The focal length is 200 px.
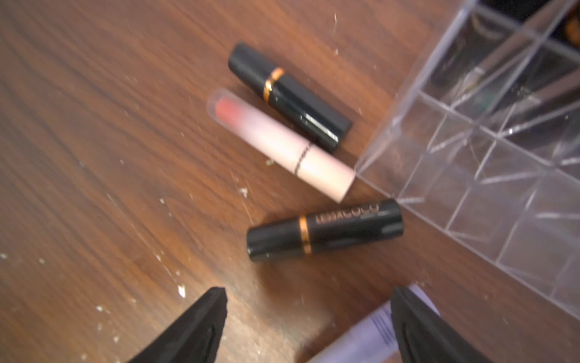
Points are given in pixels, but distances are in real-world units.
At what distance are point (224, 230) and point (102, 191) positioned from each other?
0.089 meters

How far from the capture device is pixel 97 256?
5.12 inches

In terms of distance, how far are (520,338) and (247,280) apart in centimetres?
15.2

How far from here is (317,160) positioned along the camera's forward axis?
11.0cm

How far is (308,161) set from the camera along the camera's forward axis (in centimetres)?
11.0

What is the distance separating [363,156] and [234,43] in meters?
0.119

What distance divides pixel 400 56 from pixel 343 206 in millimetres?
103

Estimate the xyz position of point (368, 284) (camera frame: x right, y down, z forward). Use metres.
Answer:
(0.040, 0.054, 0.117)

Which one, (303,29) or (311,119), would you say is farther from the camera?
(303,29)

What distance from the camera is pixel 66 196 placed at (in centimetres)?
13.6

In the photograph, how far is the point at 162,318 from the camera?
123 mm

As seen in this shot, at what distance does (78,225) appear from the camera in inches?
5.25

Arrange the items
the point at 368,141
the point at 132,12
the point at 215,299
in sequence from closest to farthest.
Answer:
the point at 215,299 → the point at 368,141 → the point at 132,12

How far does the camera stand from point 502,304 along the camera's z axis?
11.1cm

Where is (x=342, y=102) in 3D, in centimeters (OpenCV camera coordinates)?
(2.8, -5.0, 13.5)

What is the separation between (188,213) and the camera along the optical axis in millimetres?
130

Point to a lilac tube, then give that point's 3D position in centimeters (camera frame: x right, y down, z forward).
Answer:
[358,339], at (3.0, 7.4, 10.3)

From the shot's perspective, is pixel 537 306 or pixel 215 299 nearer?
pixel 215 299
